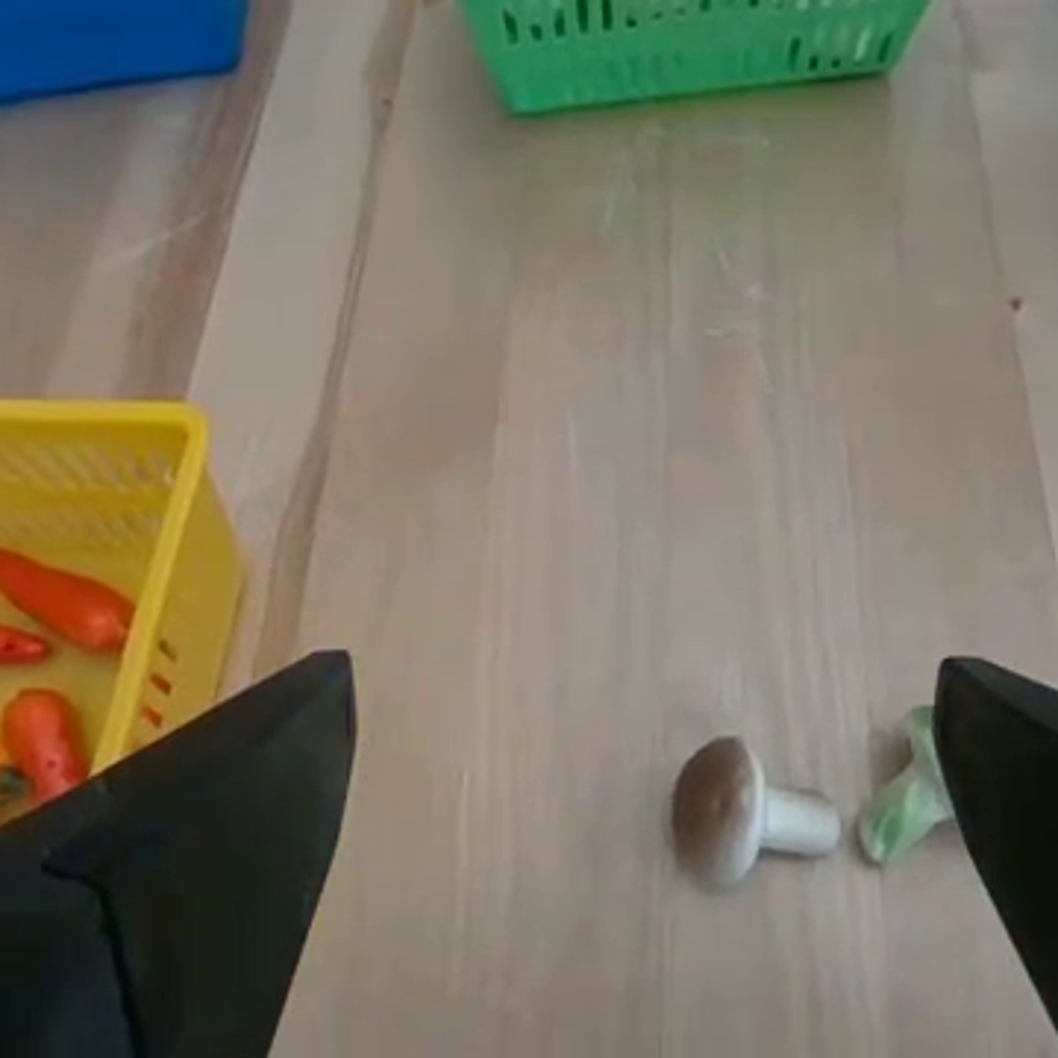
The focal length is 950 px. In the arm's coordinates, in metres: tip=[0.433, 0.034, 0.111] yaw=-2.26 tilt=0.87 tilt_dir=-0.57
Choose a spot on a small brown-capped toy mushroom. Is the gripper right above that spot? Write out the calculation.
Small brown-capped toy mushroom: at (745, 812)
Where the gripper would land: (680, 854)
Offset right in the image ≈ 0.013 m
Offset up in the image ≈ 0.004 m
Image right, in the arm's axes = (cos(yaw), sin(yaw)) = (cos(-2.26), sin(-2.26)) = (-0.636, -0.772)
Image up, in the arm's axes = (-sin(yaw), cos(yaw)) = (0.772, -0.636)
Move = offset right · image right + offset up · image up = 0.013 · (-0.636, -0.772) + 0.004 · (0.772, -0.636) = (-0.005, -0.013) m
Target = tip + move = (0.433, 0.034) + (-0.005, -0.013) = (0.428, 0.021) m
Length of the move = √((-0.005)² + (-0.013)²) = 0.014 m
Lined up (within 0.02 m)? 0.014 < 0.02, so yes
